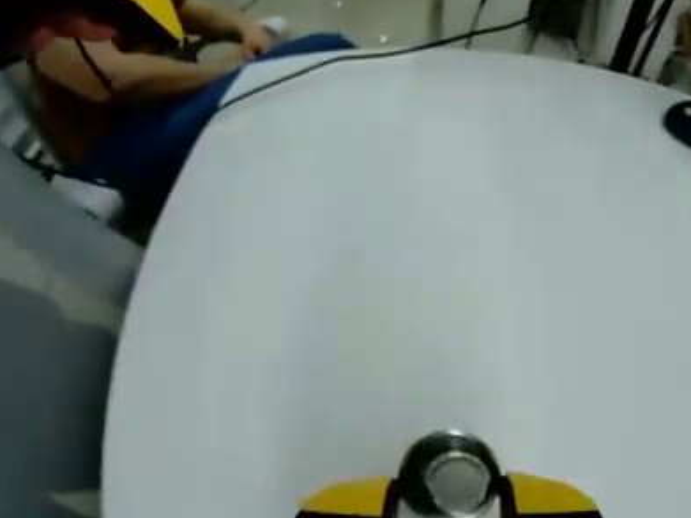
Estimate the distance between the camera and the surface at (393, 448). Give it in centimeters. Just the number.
15.1
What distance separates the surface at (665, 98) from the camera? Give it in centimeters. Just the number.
26.0
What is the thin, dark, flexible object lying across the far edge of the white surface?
It is a black cable.
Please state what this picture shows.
The picture shows a mostly bare white table viewed from above, with a shiny round metallic object between yellow and black gripper fingers and a seated person beyond the table's edge.
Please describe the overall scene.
A large white tabletop with a curved outline fills most of the view, and yellow and black gripper parts flank a shiny round metallic object at the bottom. A person in blue clothing on the lower body is seated at the upper left, and a black cable runs along the far side of the table. A dark object is partly visible at the right edge.
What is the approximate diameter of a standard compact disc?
Approximately 12 centimetres.
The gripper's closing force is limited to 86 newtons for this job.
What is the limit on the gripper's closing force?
The closing force is limited to 86 newtons.
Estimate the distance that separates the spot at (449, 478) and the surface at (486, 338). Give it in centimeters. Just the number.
8.1
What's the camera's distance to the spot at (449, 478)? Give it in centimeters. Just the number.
10.6
